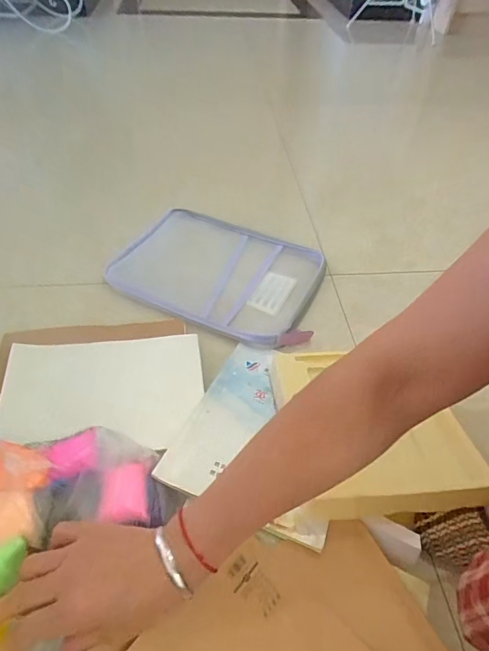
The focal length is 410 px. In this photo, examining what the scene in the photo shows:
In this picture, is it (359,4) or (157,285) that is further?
(359,4)

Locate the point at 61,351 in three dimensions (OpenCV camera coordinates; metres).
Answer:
(-0.252, 0.036, 0.567)

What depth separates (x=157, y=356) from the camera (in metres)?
0.59

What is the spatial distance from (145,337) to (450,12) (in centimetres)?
224.7

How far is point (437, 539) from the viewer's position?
0.43 meters

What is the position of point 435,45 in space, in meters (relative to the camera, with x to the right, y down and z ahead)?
(0.872, -1.283, 1.884)

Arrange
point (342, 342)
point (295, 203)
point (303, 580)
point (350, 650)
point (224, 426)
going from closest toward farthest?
point (350, 650) → point (303, 580) → point (224, 426) → point (342, 342) → point (295, 203)

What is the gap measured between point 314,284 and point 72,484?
49.3cm

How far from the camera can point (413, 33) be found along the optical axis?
203.9 centimetres

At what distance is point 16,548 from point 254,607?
20.9 cm

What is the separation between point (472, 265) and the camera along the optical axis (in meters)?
0.25

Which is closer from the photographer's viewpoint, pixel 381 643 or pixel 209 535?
pixel 209 535

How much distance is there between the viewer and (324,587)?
1.228 ft

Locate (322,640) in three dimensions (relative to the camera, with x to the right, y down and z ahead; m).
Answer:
(0.066, 0.267, 0.350)

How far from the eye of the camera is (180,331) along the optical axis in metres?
0.61

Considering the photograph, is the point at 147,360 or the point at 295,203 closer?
the point at 147,360

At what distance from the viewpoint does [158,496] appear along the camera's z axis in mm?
422

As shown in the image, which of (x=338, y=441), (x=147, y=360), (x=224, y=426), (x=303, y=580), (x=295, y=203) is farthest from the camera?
(x=295, y=203)

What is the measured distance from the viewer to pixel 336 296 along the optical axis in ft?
2.33

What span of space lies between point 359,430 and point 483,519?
250 millimetres

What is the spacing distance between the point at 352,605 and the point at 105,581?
0.22 metres

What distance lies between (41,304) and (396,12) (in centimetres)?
217.4

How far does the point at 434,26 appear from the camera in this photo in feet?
6.16
